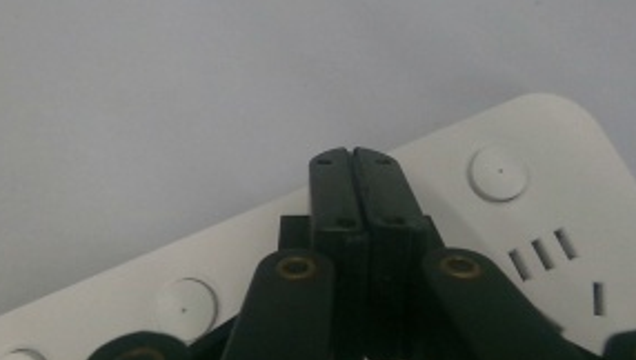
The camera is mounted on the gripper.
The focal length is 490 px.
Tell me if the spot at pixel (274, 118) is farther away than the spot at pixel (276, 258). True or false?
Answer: true
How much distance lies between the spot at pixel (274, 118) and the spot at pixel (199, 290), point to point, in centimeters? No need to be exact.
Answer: 7
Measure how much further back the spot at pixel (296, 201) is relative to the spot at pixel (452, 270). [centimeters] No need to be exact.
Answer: 5
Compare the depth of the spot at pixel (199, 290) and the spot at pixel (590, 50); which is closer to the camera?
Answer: spot at pixel (199, 290)
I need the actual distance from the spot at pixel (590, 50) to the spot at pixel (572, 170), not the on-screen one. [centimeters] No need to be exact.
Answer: 7
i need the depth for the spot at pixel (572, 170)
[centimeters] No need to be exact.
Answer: 12
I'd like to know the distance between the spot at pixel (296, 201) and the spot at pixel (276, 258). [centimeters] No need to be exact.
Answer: 4
